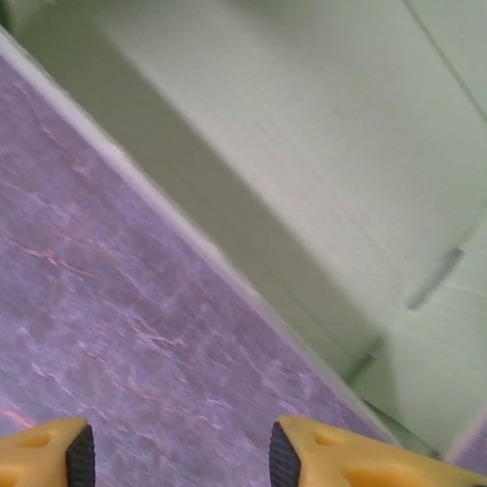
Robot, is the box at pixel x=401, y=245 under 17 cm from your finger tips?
Yes
